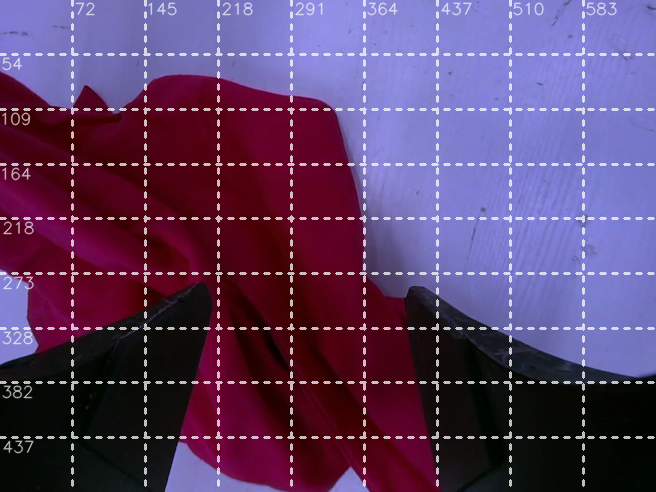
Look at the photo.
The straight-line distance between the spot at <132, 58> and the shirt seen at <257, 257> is 0.152 metres.
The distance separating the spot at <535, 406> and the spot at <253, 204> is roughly 0.181 metres.
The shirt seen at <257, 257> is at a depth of 0.214 metres.
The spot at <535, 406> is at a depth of 0.060 metres.
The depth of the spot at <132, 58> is 0.247 metres.
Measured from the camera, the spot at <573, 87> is 0.195 metres away.
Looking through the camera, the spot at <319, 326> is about 0.210 metres away.
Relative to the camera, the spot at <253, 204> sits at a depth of 0.221 metres.
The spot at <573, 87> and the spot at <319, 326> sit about 0.173 metres from each other.
